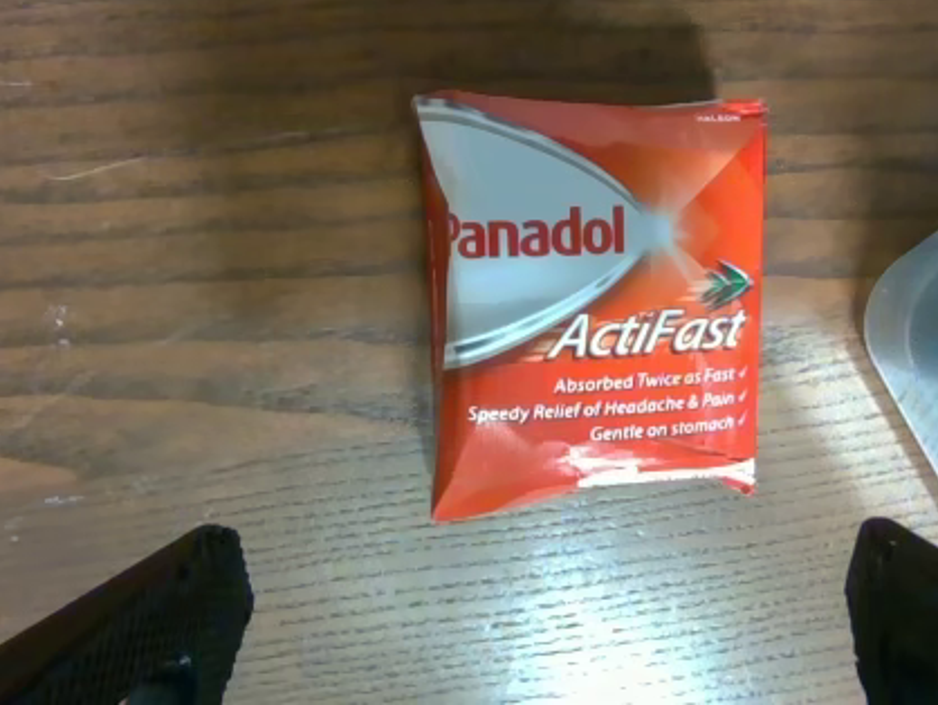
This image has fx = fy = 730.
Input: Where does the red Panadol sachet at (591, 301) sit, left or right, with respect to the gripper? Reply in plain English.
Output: Relative to my fingers, the red Panadol sachet at (591, 301) is on my right.
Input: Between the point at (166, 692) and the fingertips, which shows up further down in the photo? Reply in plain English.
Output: In the photo, the point at (166, 692) appears further down.
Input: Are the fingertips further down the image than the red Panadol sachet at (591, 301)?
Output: Yes.
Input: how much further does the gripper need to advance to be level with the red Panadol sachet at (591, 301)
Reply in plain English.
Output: Depth-wise, along the approach, the red Panadol sachet at (591, 301) lies in front of the fingers by 0.054 m.
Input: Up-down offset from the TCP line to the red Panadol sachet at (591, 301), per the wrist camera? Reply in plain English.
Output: Measured in the wrist cam image, the red Panadol sachet at (591, 301)'s vertical distance from the end effector's aim line is 0.011 m up.
